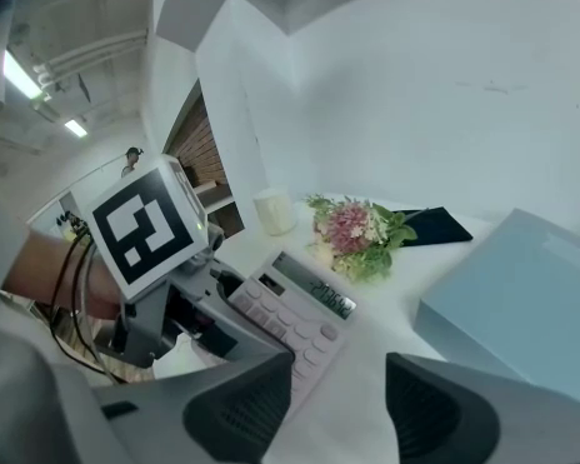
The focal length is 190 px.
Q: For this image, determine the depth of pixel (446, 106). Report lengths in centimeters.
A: 30.0
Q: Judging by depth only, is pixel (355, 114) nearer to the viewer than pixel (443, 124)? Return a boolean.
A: False
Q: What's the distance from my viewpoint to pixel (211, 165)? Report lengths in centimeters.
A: 168.1
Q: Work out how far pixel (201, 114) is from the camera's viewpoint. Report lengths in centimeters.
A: 139.3
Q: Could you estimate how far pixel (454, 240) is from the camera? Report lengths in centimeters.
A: 25.6
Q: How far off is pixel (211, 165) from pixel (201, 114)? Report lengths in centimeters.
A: 44.0
